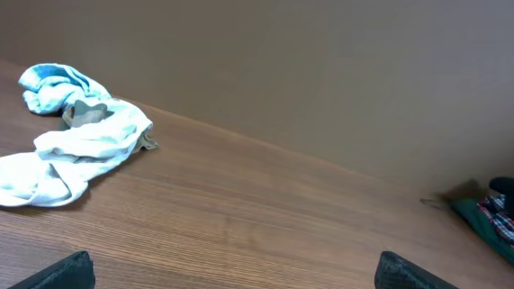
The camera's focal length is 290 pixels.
fingertip-to-white cloth at pixel (40, 178) distance: 28.7 centimeters
